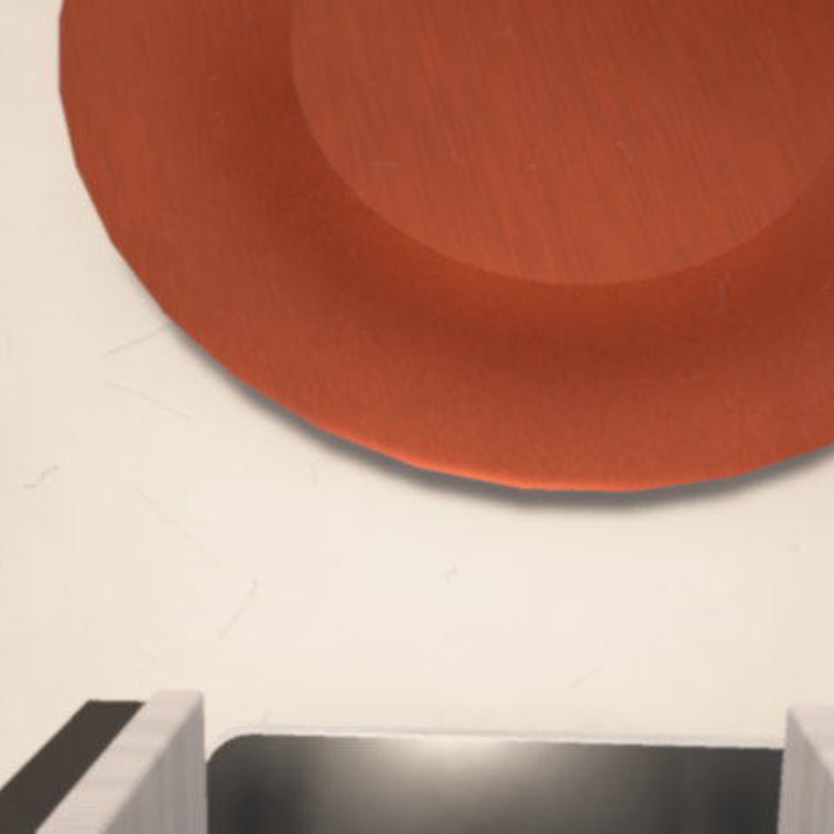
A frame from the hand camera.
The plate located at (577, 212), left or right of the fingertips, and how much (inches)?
right 0.8 in
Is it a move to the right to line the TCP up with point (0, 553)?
no
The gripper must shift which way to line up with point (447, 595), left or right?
left
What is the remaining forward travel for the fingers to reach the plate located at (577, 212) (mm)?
126 mm
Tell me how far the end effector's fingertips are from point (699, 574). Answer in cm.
9.9 cm
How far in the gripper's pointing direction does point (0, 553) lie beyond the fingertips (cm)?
8.6 cm
